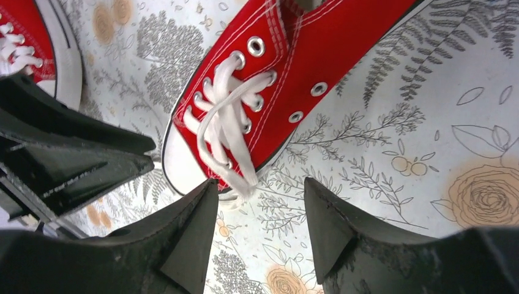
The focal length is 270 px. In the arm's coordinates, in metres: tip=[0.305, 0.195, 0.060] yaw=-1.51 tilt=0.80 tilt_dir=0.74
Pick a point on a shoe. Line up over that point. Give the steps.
Shoe: pixel (283, 53)
Where the gripper would land: (303, 156)
Offset right in the image ≈ 0.010 m, ignoring height (the point only appears left of the landing spot because of the viewpoint)
Offset up in the image ≈ 0.069 m
Image right, in the arm's axes = (cos(yaw), sin(yaw)) = (cos(-1.51), sin(-1.51)) = (0.061, -0.998)
Image up, in the arm's axes = (-sin(yaw), cos(yaw)) = (0.998, 0.061)
Move = offset right · image right + offset up · image up = 0.010 · (0.061, -0.998) + 0.069 · (0.998, 0.061) = (0.069, -0.006) m
Target = tip + move = (0.305, 0.195) + (0.069, -0.006) = (0.374, 0.189) m
Distance to move = √(0.069² + (-0.006)²) = 0.069 m
Lined up before the move (within 0.02 m)? 0.069 ≥ 0.02, so no
